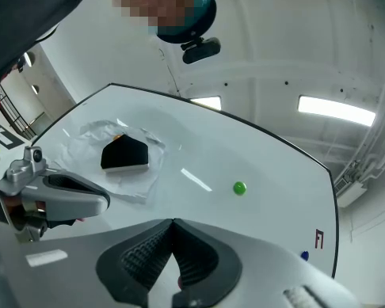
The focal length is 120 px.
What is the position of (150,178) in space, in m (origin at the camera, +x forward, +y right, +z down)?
(0.250, -0.092, 0.055)

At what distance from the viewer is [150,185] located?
0.782ft

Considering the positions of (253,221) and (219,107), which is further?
(219,107)

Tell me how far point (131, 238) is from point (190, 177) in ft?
0.723

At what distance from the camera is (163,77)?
1743 millimetres

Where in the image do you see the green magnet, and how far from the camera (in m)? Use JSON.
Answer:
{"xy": [238, 188], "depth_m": 0.268}

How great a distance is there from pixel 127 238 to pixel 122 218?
188 mm

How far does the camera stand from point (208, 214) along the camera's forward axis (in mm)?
230

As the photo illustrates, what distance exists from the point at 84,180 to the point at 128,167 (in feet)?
0.386

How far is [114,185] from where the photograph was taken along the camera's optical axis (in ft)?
0.731

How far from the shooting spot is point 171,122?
37.6 cm

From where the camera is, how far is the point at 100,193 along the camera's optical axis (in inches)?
4.65

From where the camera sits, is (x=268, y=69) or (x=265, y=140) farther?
(x=268, y=69)

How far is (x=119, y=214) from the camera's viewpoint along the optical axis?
0.635ft

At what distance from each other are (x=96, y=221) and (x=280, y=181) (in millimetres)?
472

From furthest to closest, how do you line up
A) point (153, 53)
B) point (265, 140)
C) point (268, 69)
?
point (268, 69) → point (153, 53) → point (265, 140)

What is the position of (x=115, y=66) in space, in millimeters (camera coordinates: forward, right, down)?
(1551, -1262, -1567)

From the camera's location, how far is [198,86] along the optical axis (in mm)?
2265
